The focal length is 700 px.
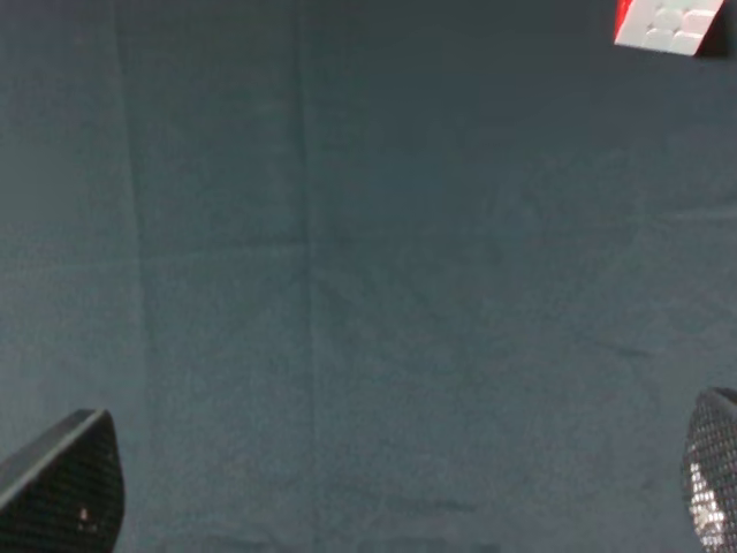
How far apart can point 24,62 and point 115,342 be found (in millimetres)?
241

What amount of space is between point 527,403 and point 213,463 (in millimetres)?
172

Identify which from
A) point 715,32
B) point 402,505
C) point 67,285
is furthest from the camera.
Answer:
point 715,32

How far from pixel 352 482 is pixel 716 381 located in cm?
20.5

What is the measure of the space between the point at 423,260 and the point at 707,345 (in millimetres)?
167

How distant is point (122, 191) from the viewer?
459mm

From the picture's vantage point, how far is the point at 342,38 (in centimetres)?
51.2

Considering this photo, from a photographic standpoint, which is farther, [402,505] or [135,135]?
[135,135]

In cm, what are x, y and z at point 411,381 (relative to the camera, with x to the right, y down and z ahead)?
(2.5, 6.1, 39.2)

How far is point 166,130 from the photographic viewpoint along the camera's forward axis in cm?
48.1

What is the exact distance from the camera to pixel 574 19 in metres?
0.511

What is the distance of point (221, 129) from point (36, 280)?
15.3 centimetres

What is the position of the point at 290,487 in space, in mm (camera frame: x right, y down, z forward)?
(-40, 112, 367)

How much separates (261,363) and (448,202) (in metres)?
0.156

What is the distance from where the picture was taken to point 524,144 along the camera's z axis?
466mm

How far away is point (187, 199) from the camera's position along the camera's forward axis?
1.493 feet

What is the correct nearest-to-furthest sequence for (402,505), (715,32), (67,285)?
1. (402,505)
2. (67,285)
3. (715,32)

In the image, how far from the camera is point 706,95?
0.478 meters

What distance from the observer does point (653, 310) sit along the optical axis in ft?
1.336

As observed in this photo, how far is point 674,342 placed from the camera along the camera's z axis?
39.8 cm

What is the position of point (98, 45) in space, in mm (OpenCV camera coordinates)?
(-196, -166, 516)

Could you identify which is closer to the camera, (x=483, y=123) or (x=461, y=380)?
(x=461, y=380)

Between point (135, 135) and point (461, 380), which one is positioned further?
point (135, 135)
